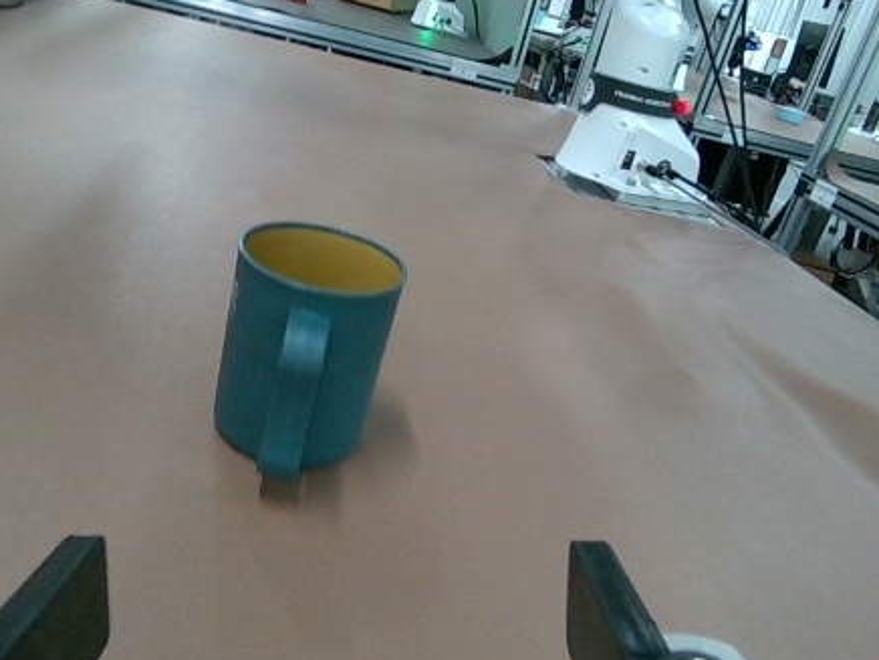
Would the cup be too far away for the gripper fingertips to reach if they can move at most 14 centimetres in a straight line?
Yes

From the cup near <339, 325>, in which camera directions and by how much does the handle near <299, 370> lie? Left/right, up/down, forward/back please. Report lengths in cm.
Left 1.6 centimetres; down 1.8 centimetres; back 1.3 centimetres

